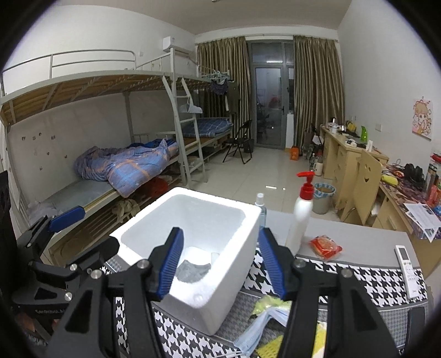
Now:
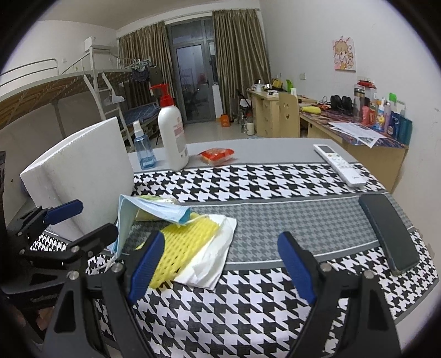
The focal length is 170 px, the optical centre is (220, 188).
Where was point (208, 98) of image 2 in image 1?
[279, 124]
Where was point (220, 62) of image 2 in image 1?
[297, 91]
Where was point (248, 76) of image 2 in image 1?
[323, 111]
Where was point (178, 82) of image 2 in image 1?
[254, 102]
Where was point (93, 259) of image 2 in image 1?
[206, 344]
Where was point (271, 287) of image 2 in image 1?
out of view
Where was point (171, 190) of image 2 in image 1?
hidden
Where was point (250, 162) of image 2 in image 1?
[351, 261]
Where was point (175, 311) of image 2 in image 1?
out of view
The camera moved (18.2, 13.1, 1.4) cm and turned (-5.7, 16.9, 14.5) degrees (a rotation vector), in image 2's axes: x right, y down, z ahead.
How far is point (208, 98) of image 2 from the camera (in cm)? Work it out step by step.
Match in image 1: (279, 124)
Lens distortion: too large to triangulate
Estimated depth ~ 347.5 cm
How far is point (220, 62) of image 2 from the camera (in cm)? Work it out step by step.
Match in image 1: (297, 91)
Lens distortion: too large to triangulate
Estimated depth ~ 285.8 cm
